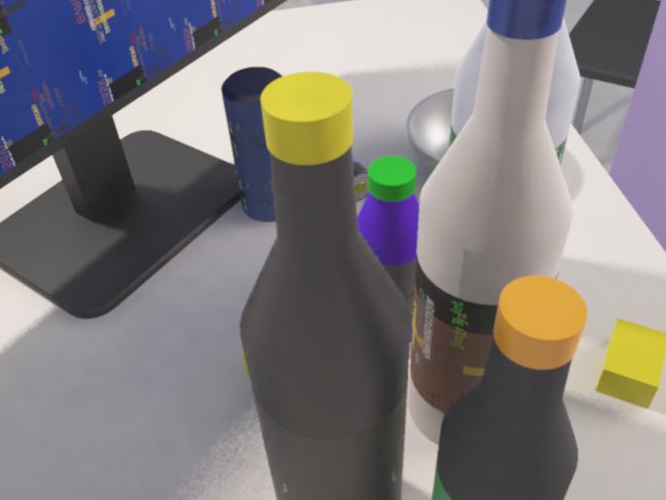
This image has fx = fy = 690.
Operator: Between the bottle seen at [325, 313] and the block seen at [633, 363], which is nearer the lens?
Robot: bottle
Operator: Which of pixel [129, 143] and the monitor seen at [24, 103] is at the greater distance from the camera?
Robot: pixel [129, 143]
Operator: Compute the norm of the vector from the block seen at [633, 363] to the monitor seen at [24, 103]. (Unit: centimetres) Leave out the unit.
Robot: 47.5
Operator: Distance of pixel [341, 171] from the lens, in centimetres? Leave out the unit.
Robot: 23.5
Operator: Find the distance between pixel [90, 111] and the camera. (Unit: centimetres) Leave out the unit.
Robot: 56.3
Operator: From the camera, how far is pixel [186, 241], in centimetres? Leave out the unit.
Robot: 60.6
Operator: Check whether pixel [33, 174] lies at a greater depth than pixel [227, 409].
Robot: Yep.
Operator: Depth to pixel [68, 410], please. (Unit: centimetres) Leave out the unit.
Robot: 49.5
